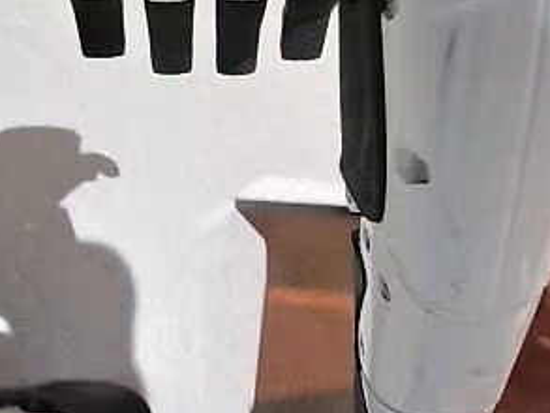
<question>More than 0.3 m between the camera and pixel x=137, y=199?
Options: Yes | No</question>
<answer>Yes</answer>
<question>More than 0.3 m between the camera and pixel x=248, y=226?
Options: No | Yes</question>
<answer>Yes</answer>
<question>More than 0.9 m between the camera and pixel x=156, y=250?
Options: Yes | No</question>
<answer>No</answer>
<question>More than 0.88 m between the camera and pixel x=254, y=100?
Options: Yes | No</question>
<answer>No</answer>
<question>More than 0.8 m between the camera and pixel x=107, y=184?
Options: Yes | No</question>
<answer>No</answer>
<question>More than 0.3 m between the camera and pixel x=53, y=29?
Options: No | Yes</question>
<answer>Yes</answer>
